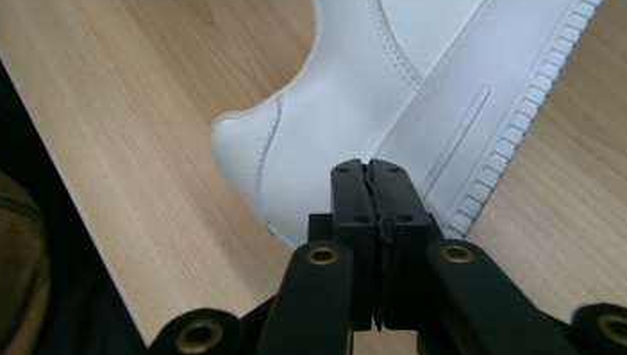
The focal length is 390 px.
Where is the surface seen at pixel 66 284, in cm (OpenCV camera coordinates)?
(-17.2, 7.5, 28.1)

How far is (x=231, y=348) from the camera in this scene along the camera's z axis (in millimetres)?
54

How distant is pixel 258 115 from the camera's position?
13.8 centimetres

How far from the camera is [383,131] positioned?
0.12 meters

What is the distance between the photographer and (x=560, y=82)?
21.0 centimetres

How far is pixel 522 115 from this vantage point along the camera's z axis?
115mm

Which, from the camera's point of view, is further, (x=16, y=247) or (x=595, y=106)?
(x=16, y=247)

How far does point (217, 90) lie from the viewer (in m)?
0.23

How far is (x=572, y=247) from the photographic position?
182mm

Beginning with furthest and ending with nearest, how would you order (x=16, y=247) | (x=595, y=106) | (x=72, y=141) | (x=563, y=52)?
(x=16, y=247)
(x=72, y=141)
(x=595, y=106)
(x=563, y=52)

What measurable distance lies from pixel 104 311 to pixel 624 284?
1.002 ft

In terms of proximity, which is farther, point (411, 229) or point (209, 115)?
point (209, 115)

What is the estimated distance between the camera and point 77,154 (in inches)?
8.79

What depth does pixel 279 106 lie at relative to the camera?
0.13m

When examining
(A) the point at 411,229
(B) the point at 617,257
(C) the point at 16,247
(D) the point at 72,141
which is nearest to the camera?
(A) the point at 411,229

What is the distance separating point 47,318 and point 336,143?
0.26 metres

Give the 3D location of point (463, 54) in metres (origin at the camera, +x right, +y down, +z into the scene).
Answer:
(0.049, -0.040, 0.122)

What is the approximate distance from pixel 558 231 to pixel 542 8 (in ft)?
0.37

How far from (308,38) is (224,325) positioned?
0.21 m

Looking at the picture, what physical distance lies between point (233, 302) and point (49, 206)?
0.676ft

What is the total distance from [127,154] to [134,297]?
0.08 m

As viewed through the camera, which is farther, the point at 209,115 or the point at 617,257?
the point at 209,115

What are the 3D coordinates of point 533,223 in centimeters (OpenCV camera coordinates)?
(10.9, 2.3, 18.7)
